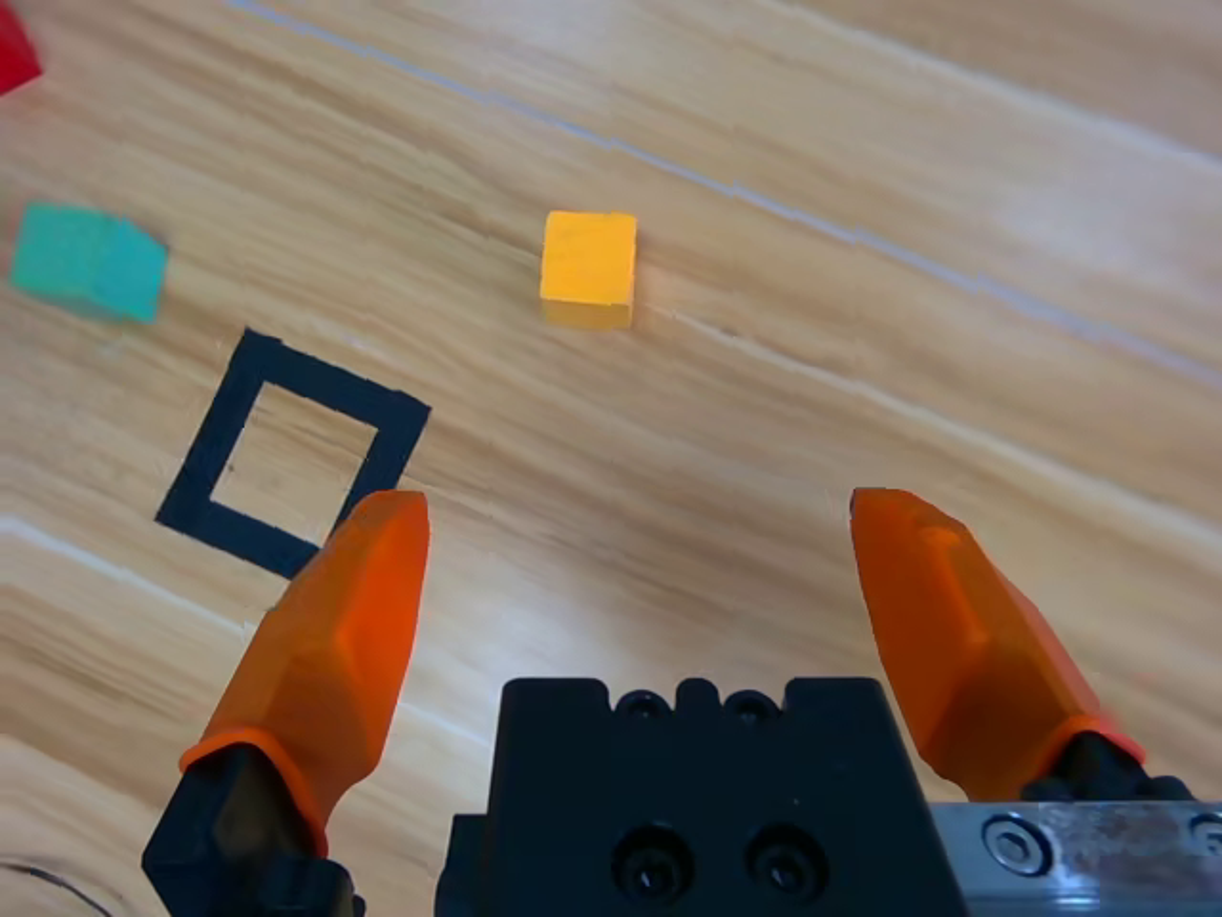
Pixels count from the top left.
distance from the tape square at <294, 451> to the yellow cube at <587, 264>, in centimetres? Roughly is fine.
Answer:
Just about 17 centimetres.
